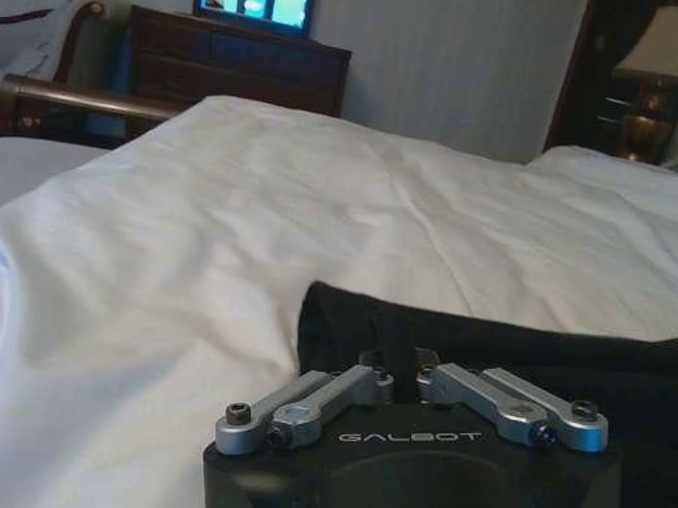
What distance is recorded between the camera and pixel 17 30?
2911 mm

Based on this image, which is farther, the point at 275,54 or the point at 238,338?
the point at 275,54

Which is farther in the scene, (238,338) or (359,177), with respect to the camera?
(359,177)

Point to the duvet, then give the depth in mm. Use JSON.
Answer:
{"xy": [208, 248], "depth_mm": 406}

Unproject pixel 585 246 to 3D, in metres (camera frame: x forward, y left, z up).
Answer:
(0.651, -0.317, 0.010)

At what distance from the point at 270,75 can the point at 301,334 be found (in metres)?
2.749

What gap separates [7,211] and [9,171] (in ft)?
2.629

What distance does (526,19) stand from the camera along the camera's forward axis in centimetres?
329.7

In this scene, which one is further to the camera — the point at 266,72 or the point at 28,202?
the point at 266,72

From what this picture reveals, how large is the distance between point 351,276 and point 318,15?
312.9 centimetres

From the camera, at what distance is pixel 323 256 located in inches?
17.36

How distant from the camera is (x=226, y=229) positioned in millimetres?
449

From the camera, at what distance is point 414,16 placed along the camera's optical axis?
3.221 meters

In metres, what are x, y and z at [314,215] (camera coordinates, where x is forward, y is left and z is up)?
(0.537, 0.024, 0.039)

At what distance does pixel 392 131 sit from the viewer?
3443 millimetres

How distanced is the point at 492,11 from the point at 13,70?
2766mm

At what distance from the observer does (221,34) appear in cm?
271.4

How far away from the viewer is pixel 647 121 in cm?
227.7
